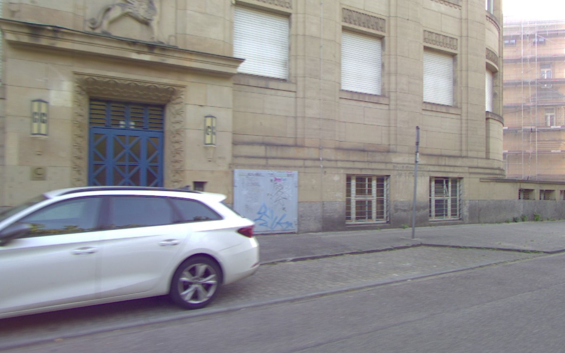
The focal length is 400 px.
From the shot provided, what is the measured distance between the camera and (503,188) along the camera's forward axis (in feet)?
49.3

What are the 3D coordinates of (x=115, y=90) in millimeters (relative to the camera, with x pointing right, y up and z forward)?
(-3660, 1810, 8529)

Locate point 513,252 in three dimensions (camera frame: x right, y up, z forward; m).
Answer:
(5.05, -1.59, 8.85)

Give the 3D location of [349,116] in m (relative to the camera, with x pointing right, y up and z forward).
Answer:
(1.98, 1.69, 11.72)

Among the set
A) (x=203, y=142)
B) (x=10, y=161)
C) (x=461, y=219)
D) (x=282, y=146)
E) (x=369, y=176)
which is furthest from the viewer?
(x=461, y=219)

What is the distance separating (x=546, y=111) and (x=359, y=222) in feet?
109

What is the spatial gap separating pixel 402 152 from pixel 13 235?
10.9 m

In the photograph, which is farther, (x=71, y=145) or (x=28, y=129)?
(x=71, y=145)

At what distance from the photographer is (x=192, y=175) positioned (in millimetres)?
9014

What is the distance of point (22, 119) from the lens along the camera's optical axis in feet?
24.1

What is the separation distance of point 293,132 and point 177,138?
127 inches

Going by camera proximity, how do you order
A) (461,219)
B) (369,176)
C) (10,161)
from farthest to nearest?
(461,219), (369,176), (10,161)

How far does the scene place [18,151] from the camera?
24.1 feet

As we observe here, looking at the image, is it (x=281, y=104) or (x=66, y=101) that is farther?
(x=281, y=104)

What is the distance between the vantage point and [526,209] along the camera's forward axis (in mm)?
15697

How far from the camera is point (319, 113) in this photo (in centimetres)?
1094

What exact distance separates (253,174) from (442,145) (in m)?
7.29

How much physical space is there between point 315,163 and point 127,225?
694 cm

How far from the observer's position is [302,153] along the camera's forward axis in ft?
35.0

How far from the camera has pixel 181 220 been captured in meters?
4.86

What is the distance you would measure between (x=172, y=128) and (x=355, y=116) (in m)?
5.50

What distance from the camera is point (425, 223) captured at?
12853 millimetres

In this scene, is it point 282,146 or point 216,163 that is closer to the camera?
point 216,163
